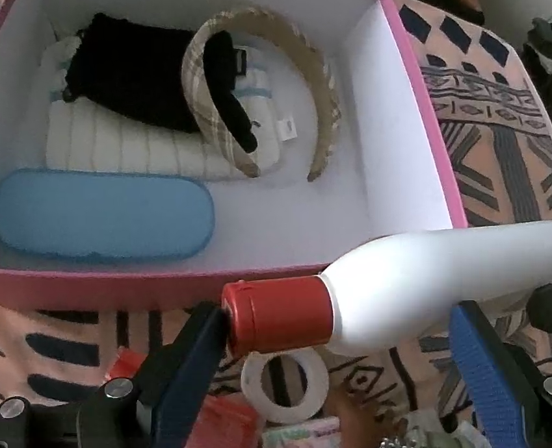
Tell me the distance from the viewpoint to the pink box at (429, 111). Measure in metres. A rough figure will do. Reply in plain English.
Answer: About 0.24 metres.
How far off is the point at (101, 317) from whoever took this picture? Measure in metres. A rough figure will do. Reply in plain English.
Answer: Roughly 0.23 metres from the viewpoint.
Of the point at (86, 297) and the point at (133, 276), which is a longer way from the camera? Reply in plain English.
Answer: the point at (86, 297)
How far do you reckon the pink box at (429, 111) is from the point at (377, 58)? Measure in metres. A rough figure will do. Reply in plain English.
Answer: Roughly 0.08 metres.
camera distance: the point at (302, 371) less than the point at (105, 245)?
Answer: no
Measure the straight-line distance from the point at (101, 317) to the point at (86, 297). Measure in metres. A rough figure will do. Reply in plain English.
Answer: ~0.05 metres
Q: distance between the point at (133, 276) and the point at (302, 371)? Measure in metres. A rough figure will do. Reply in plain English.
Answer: Just about 0.15 metres.
